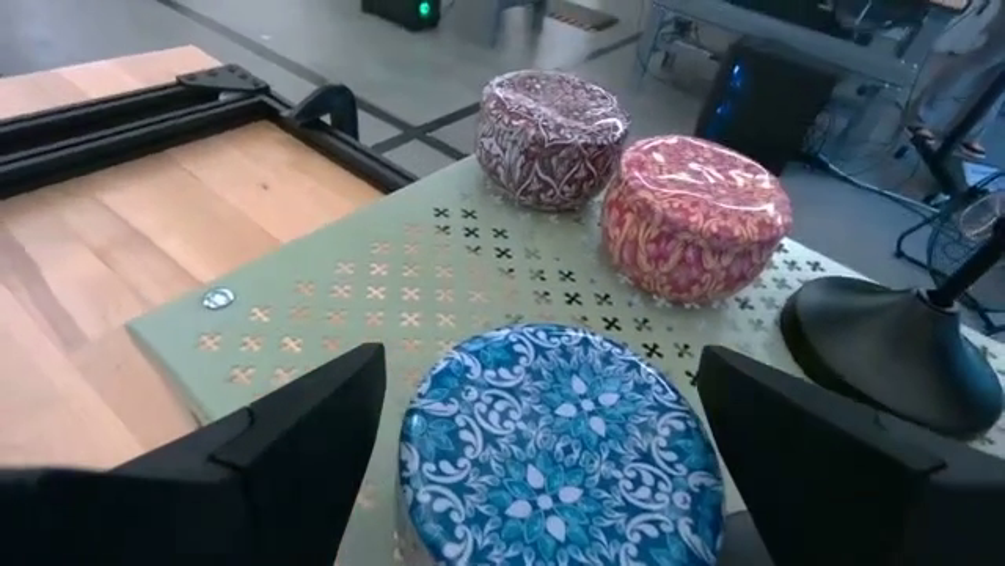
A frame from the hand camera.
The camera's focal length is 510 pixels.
How far off is the round blue patterned tin at pixel 558,441 from whoever took this picture?
A) 21 millimeters
B) 10 millimeters
C) 89 millimeters
D) 44 millimeters
Answer: C)
Would you mind estimating how wide the pink patterned tin at pixel 691,213 is?
A) 219 millimeters
B) 115 millimeters
C) 60 millimeters
Answer: C)
i need the depth for the pink patterned tin at pixel 691,213
A) 241 millimeters
B) 170 millimeters
Answer: B)
I want to know how far the round blue patterned tin at pixel 558,441 is from the pink patterned tin at pixel 691,213.
A) 110 millimeters
B) 181 millimeters
Answer: A)
Which object, the dark red patterned tin at pixel 550,134 or the pale green perforated metal stand, has more distance to the camera?
A) the pale green perforated metal stand
B) the dark red patterned tin
Answer: B)
